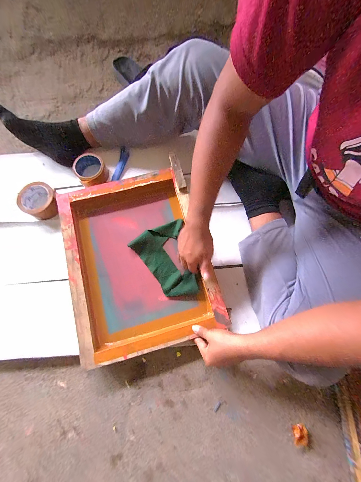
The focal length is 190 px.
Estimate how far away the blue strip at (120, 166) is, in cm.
60.9
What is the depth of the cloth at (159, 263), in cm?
52.7
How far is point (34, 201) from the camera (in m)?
0.518
